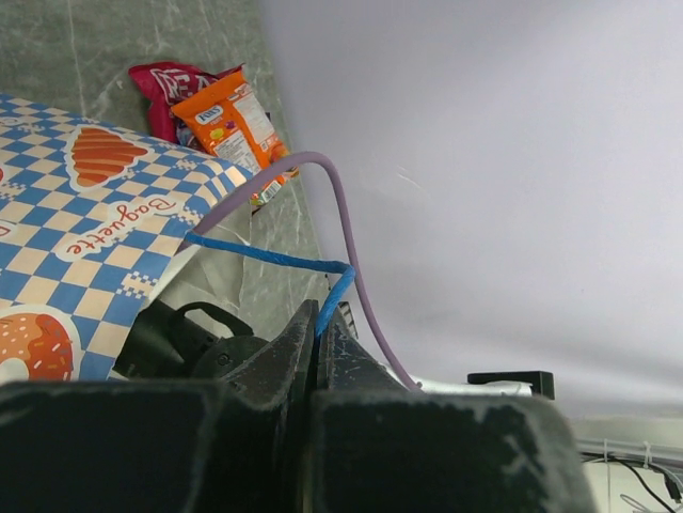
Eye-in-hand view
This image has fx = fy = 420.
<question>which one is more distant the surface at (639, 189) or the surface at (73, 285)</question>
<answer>surface at (639, 189)</answer>
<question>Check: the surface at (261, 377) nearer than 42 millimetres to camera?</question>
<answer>no</answer>
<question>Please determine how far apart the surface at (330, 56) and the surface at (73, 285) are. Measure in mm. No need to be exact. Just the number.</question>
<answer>738</answer>
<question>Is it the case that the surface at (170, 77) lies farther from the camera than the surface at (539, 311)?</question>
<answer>no</answer>
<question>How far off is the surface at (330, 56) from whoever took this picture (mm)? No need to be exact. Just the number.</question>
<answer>780</answer>
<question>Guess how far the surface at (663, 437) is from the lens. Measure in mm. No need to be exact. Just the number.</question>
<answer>752</answer>
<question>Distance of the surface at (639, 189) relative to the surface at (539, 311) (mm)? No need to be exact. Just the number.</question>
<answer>266</answer>
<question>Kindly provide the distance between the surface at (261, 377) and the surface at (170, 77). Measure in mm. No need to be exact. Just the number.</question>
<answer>561</answer>
